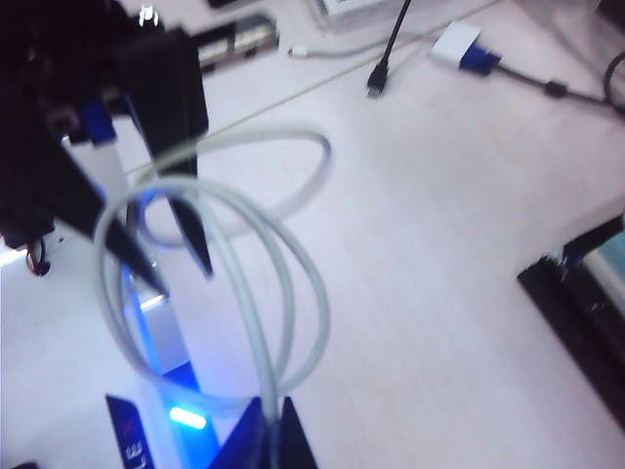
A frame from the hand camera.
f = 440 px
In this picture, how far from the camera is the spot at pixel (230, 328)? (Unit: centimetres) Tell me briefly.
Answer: The spot at pixel (230, 328) sits 44.8 centimetres from the camera.
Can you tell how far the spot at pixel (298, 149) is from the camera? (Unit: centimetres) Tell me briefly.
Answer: The spot at pixel (298, 149) has a depth from the camera of 52.7 centimetres.
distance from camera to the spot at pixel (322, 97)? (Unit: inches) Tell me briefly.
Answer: Relative to the camera, the spot at pixel (322, 97) sits at a depth of 21.8 inches.
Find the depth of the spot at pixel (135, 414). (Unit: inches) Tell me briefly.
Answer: Relative to the camera, the spot at pixel (135, 414) sits at a depth of 16.7 inches.
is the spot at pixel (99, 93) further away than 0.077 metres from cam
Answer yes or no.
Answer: Yes.
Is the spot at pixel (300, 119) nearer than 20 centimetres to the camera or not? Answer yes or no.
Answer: No.
